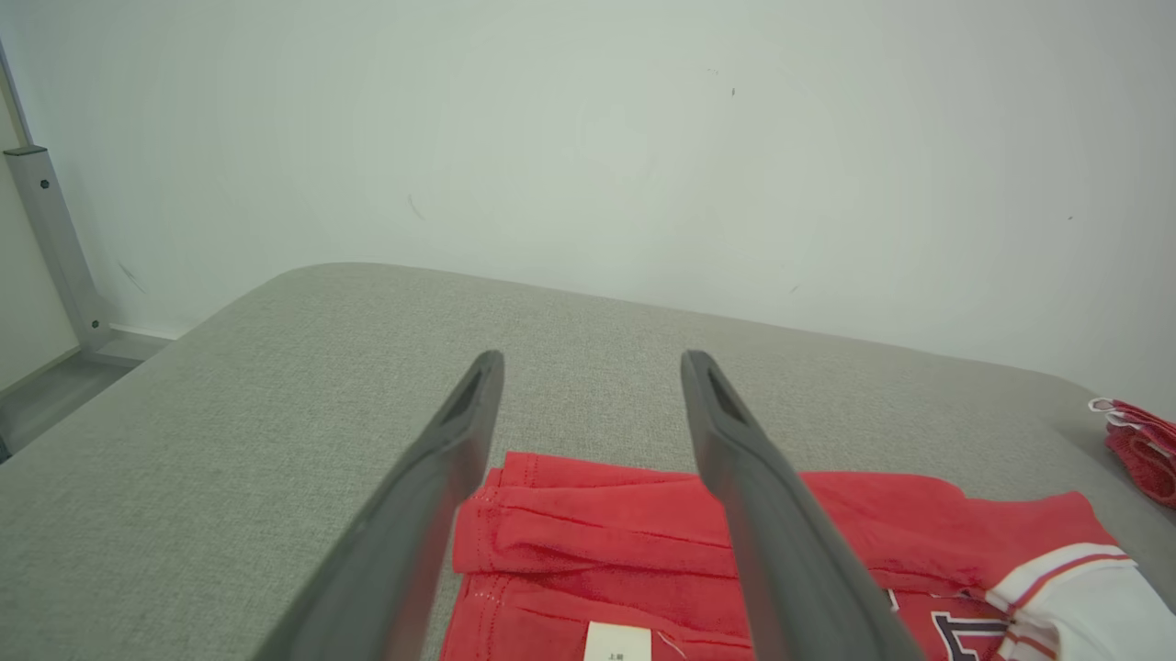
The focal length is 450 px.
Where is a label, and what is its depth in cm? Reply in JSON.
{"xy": [614, 639], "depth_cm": 16.9}
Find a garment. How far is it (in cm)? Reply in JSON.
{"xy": [590, 540], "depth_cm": 20.4}
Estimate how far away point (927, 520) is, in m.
0.23
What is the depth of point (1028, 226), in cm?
63.3
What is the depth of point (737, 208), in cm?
62.2
